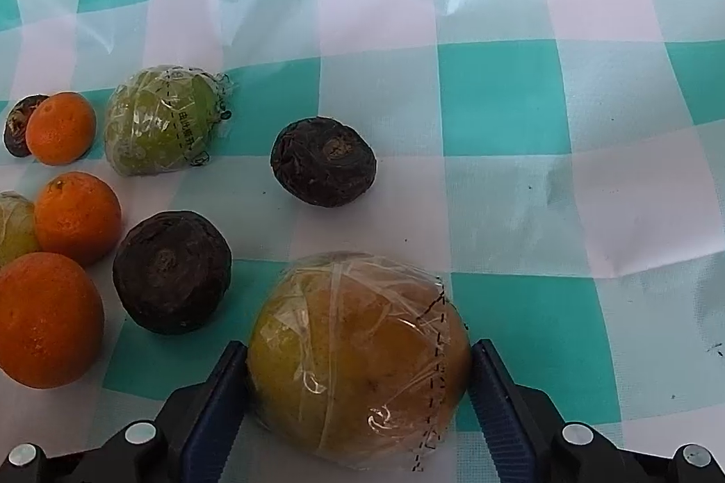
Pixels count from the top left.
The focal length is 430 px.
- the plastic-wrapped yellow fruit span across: 57 mm.
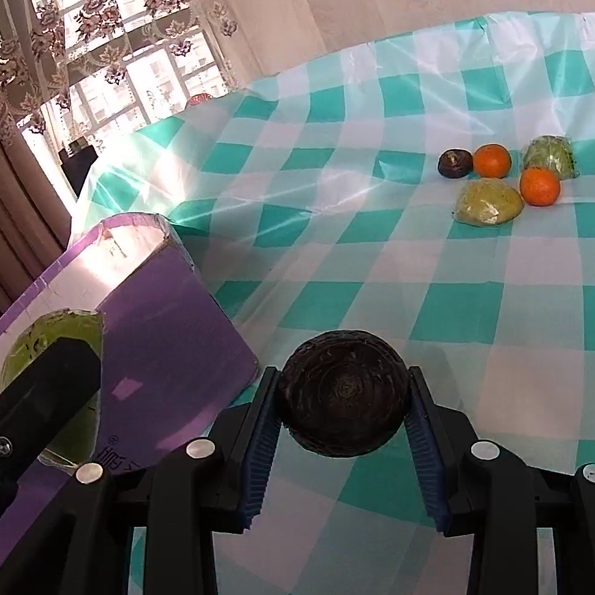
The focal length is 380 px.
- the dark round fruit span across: 37 mm.
